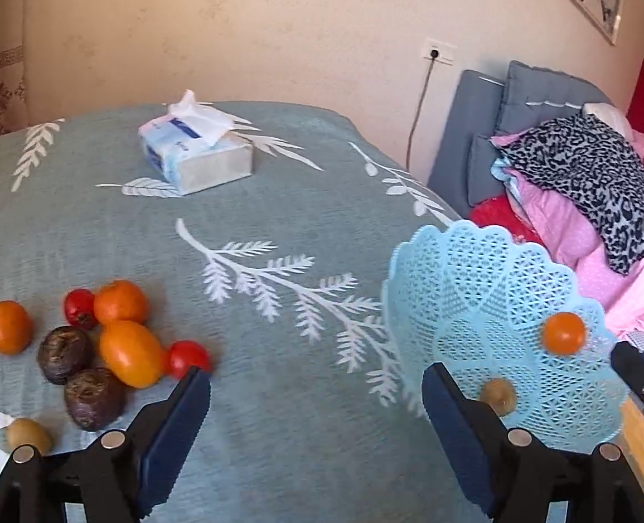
Checking the point at x=220, y=487 against the point at x=121, y=236, the one with less depth is the point at x=220, y=487.
Out of the point at x=114, y=78 and the bench at pixel x=264, y=468, the one further from the camera is the point at x=114, y=78.
The distance from the camera to the point at x=412, y=218 is 15 in.
In this image, the depth of the point at x=532, y=269 is roughly 11 in.
Comparing the point at x=479, y=134 with the point at x=129, y=15, the object at greater depth is the point at x=479, y=134.
The direct distance between the point at x=121, y=236 and the point at x=220, y=487 works out to 9 in.
